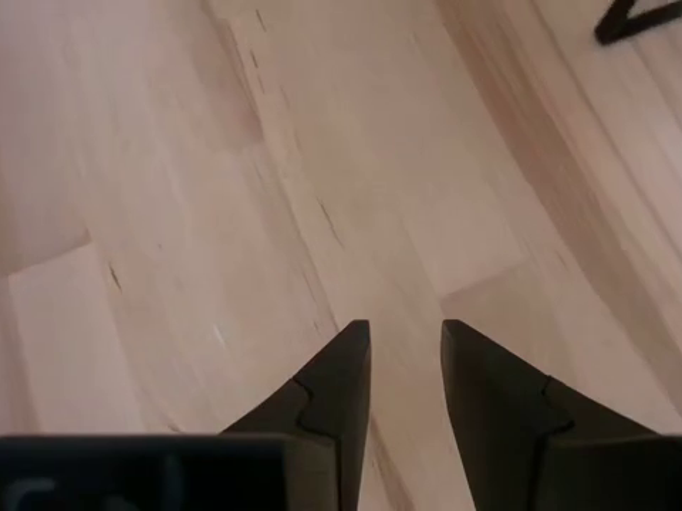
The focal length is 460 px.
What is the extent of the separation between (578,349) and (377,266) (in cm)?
10.0

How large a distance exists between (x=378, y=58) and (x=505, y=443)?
217mm

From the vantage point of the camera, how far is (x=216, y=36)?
249mm

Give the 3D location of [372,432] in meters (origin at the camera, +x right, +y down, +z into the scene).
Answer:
(0.014, 0.076, 0.198)

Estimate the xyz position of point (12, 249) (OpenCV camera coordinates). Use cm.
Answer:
(-15.3, -0.3, 22.3)

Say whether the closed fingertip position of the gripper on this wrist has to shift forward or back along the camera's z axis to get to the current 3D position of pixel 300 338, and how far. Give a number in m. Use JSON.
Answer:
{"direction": "forward", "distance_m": 0.100}

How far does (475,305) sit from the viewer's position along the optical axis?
0.686 feet

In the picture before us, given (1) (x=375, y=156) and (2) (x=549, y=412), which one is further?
(1) (x=375, y=156)

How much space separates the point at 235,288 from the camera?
0.705ft

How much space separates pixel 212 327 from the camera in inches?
8.30

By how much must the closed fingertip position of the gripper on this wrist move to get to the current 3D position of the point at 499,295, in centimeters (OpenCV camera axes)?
(5.6, 0.0, 10.2)

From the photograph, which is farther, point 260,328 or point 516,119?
point 516,119

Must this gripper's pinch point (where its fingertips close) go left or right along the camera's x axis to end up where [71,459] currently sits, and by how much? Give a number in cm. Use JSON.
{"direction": "left", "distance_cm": 3.8}

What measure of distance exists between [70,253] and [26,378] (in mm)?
57

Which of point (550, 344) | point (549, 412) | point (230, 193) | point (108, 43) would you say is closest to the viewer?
point (549, 412)

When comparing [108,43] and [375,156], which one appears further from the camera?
[108,43]

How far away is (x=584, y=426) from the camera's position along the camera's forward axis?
59 mm

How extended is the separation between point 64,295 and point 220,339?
0.075 m

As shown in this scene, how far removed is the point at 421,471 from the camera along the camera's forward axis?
19.4cm

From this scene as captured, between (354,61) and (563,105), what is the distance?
0.363ft

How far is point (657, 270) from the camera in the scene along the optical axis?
0.210 m

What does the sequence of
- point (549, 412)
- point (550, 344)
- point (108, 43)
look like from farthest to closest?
point (108, 43), point (550, 344), point (549, 412)

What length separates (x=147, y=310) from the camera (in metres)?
0.214

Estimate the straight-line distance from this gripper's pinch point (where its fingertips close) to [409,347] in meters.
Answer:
0.101

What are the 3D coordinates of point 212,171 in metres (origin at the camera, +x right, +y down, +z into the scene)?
(-0.062, -0.041, 0.229)

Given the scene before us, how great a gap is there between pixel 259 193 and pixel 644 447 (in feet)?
0.664

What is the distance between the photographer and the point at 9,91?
0.245 m
